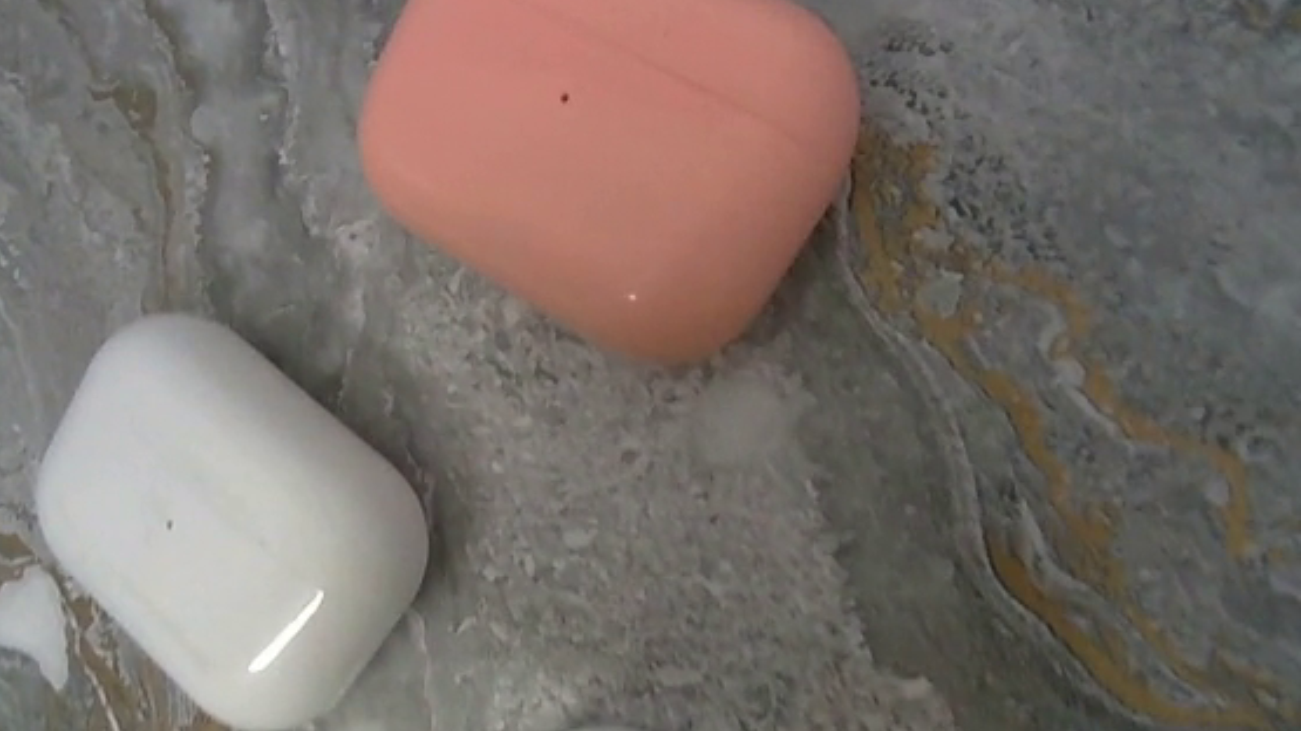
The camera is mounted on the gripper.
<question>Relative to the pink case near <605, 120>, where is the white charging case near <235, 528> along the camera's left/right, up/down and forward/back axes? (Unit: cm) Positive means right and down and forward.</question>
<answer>[-4.7, 4.7, 1.6]</answer>
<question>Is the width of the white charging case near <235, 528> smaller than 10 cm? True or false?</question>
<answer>true</answer>
